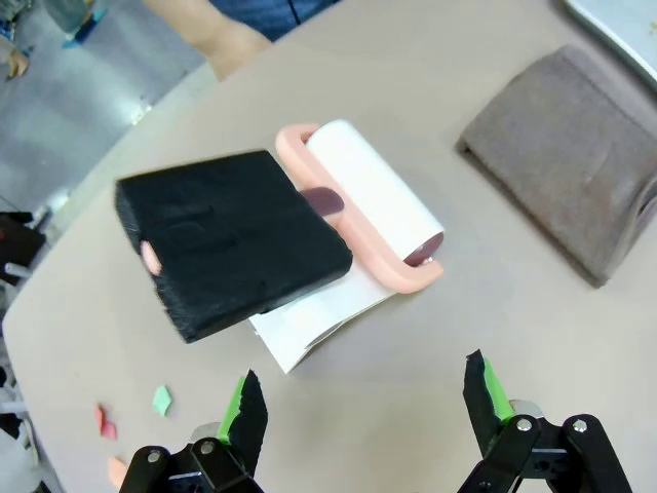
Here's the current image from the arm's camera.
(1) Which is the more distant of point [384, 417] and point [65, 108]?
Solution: point [65, 108]
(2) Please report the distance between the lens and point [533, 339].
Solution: 23.9 centimetres
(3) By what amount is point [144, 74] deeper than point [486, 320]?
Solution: 124.5 centimetres
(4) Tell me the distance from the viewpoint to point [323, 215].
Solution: 20.1 centimetres
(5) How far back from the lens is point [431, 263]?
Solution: 22.1 centimetres
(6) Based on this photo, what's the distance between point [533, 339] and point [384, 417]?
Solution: 12.2 centimetres
